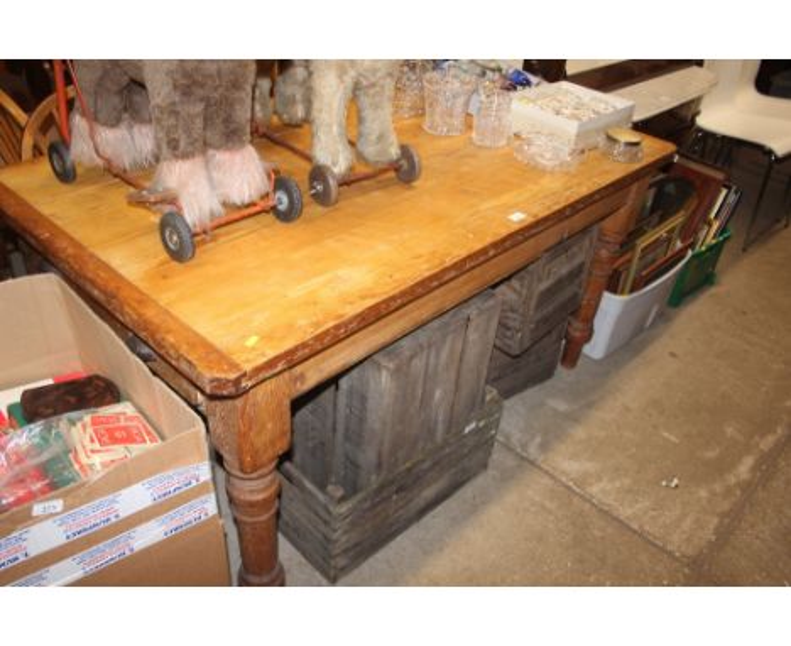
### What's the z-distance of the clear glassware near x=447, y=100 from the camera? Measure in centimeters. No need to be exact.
~293 cm

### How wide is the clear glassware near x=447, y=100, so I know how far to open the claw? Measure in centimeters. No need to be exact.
~12 cm

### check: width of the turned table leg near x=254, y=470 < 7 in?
yes

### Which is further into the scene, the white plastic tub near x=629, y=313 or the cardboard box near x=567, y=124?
the white plastic tub

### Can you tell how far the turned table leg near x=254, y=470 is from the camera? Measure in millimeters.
~2220 mm

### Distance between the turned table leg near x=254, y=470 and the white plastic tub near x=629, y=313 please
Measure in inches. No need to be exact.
~70 in

